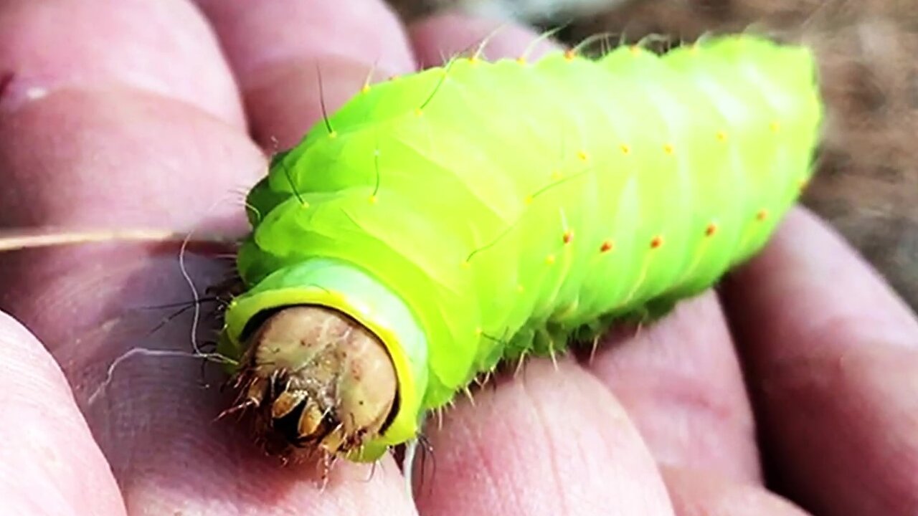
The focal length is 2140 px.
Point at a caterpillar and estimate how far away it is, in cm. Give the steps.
Position in the image: (503, 222)
Edge pixels: (223, 351), (815, 80)
Size in the image = √((815 − 223)² + (351 − 80)²) = 651 px
Real size ≈ 3.3 cm
Depth = focal length × real size / size in the image = 2140 × 3.3 / 651 = 10.8 cm
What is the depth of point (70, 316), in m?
0.11
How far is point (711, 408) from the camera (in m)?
0.14
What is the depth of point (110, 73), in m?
0.13
